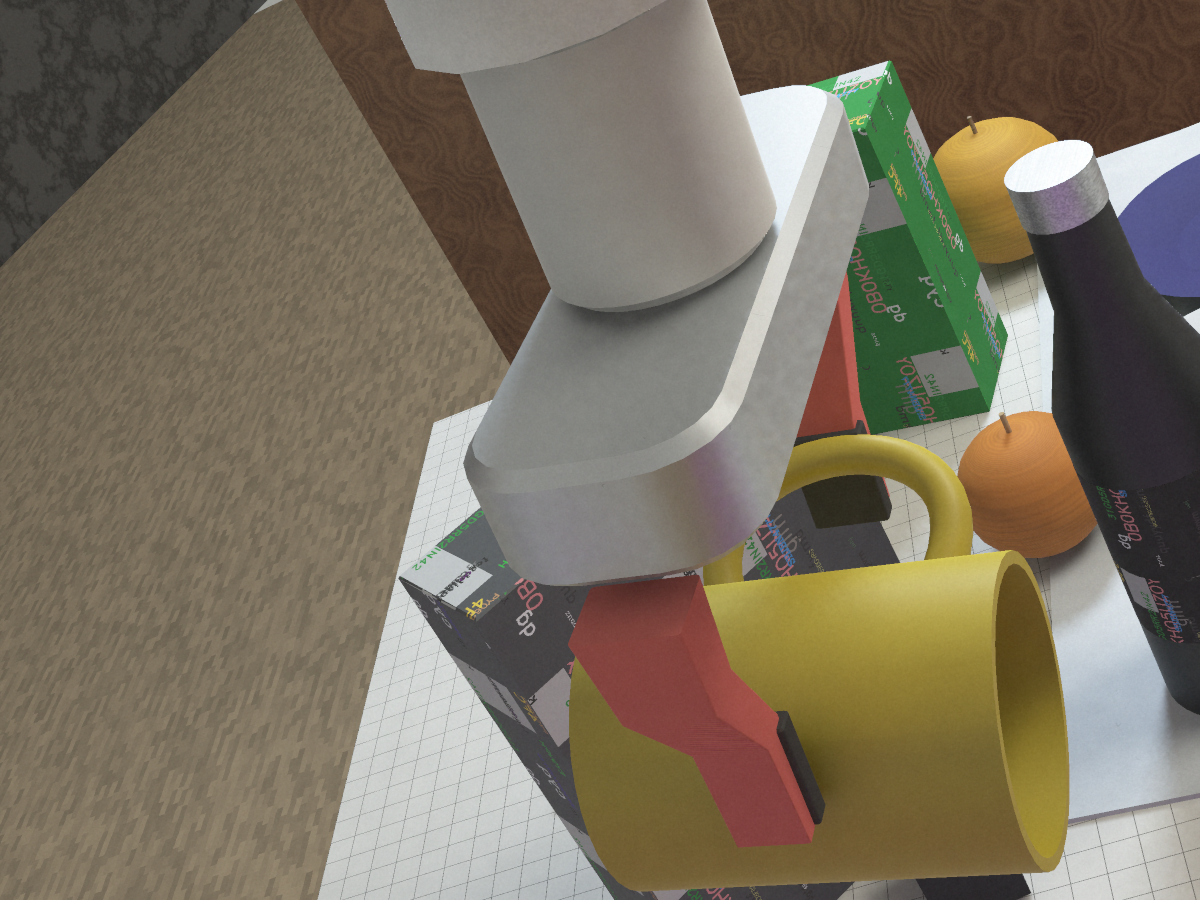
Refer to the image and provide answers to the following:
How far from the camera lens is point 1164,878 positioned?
670 mm

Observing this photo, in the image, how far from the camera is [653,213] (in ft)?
1.165

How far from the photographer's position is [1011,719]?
450 millimetres

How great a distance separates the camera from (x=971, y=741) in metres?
0.386

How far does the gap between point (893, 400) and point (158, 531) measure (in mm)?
2191

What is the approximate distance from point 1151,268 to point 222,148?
150.59 inches

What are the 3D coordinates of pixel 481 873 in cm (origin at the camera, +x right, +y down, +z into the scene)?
(-5.3, 19.0, 84.5)

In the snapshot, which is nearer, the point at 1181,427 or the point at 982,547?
the point at 1181,427

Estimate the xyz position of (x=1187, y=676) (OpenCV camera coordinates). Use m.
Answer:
(0.221, 0.085, 0.709)

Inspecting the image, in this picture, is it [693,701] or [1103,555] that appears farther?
[1103,555]

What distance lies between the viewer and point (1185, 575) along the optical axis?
2.214 ft

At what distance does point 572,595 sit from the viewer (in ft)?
2.084

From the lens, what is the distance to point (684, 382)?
34.0 centimetres

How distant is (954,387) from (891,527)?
86mm

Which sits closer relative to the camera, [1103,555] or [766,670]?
[766,670]

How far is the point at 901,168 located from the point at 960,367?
0.106m

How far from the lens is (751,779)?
383 millimetres
